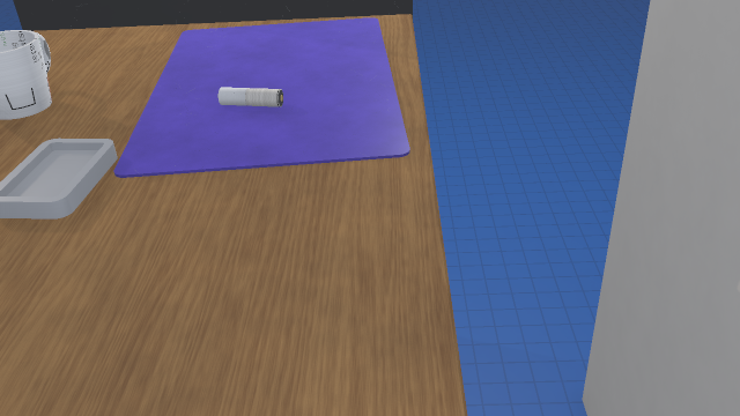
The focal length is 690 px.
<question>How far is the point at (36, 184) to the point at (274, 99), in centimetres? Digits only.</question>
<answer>23.7</answer>
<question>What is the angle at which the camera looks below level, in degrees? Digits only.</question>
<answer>33</answer>
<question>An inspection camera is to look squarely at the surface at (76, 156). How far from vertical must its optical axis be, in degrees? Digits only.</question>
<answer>0</answer>
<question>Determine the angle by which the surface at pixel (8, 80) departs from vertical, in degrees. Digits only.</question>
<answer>5</answer>
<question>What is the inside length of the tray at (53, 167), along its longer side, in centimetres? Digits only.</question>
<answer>9.4</answer>
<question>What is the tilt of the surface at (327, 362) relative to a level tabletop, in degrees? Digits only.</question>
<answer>0</answer>
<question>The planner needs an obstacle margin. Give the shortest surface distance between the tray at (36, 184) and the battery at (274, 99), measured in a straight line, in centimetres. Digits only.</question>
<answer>12.2</answer>
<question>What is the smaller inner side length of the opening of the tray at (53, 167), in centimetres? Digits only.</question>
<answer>5.3</answer>
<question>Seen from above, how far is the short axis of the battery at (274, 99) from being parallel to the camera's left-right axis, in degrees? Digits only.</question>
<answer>78</answer>
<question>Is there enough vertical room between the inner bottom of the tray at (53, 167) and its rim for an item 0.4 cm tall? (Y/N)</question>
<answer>Y</answer>
